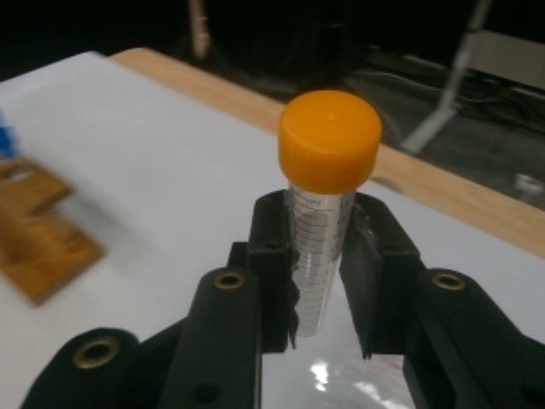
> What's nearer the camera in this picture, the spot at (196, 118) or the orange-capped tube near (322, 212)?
Looks like the orange-capped tube near (322, 212).
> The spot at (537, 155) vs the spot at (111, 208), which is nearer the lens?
It's the spot at (111, 208).
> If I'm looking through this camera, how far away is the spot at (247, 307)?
Roughly 6.3 centimeters.
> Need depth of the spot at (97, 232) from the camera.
Close to 35.4 centimeters.
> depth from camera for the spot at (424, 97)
178.6 centimeters from the camera.
